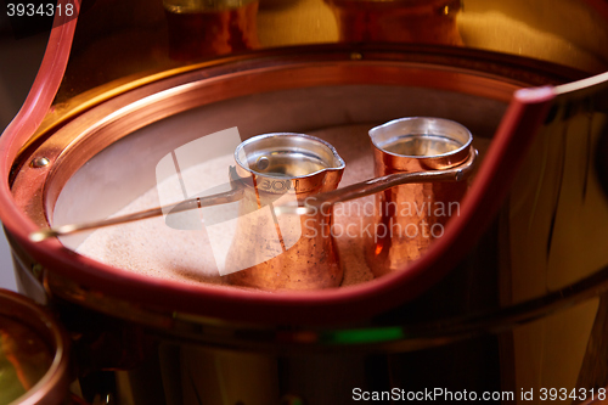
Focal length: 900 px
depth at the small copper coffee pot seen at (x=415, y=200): 0.528 m
